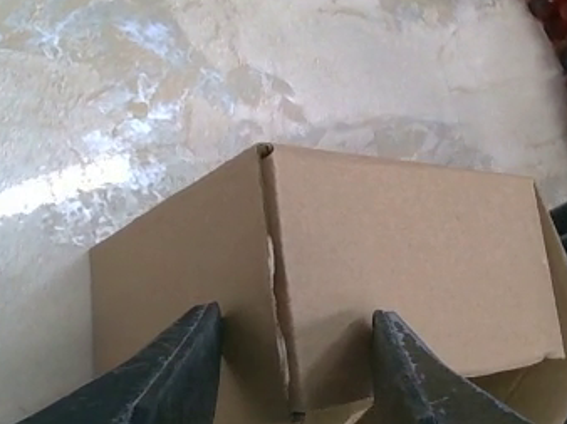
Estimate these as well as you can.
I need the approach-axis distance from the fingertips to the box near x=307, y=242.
1.1 cm
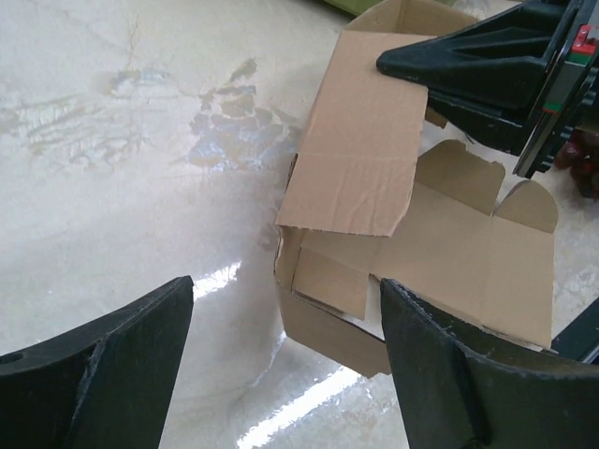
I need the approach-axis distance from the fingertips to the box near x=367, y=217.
2.5 cm
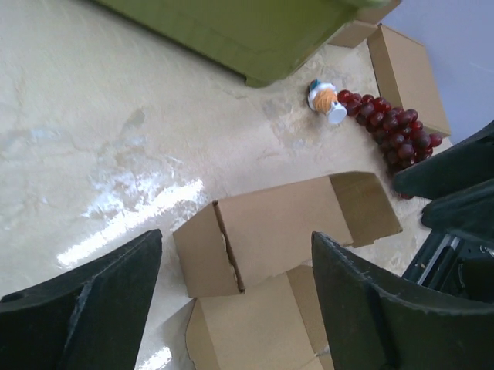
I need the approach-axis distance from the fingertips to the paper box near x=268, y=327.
1.1 cm
